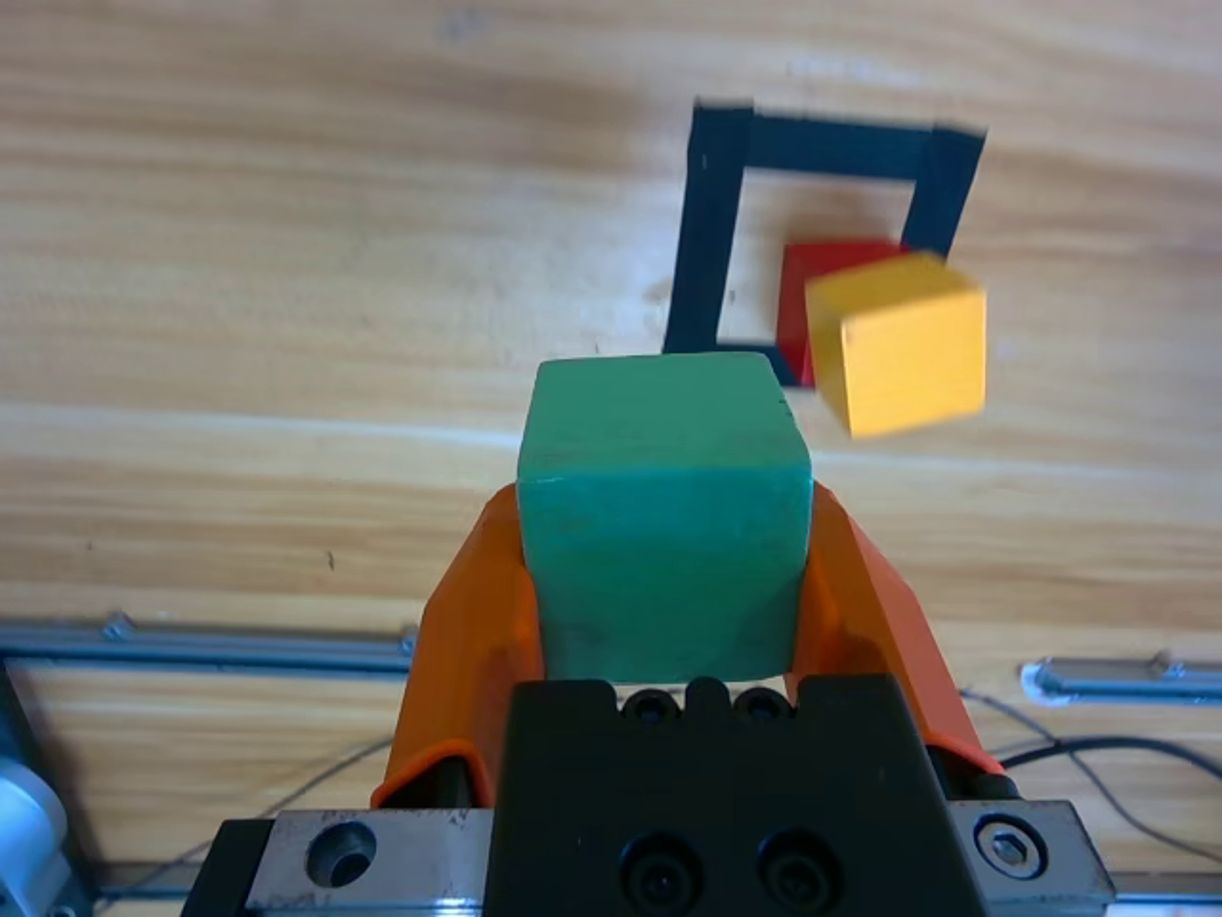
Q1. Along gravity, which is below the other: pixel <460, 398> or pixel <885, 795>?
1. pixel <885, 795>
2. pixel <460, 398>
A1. 2

